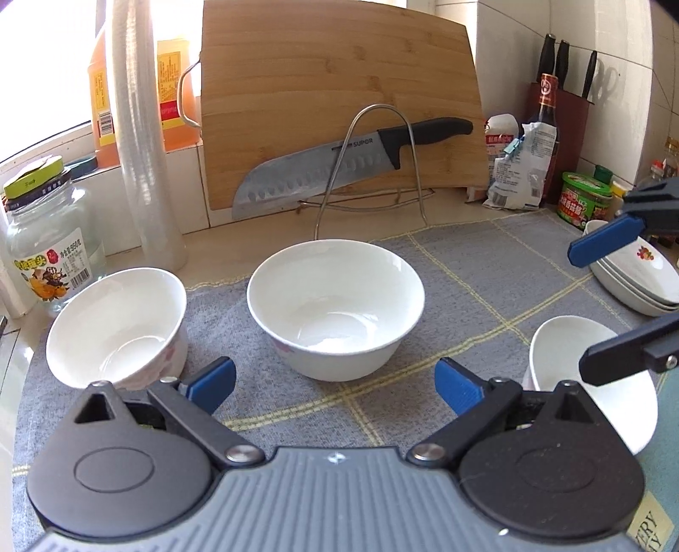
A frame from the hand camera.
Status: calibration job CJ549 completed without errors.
Input: Range to point (556,142)? Give it in centimeters.
Output: 40.2 centimeters.
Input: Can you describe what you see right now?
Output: I see a kitchen counter with white bowls on a grey cloth, a large knife in front of a wooden cutting board, and various jars, bottles and packages around them.
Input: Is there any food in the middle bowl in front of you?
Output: No, it's empty.
Input: Depth check: is point (554,220) in front of the grey checked cloth mat at pixel (488,306) from the camera's point of view?
Output: No.
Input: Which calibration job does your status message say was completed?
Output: The completed calibration job is CJ549.
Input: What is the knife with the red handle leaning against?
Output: The large knife's handle is black, not red, and it is in front of the wooden cutting board.
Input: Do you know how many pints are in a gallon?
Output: There are 8 pints in a gallon.
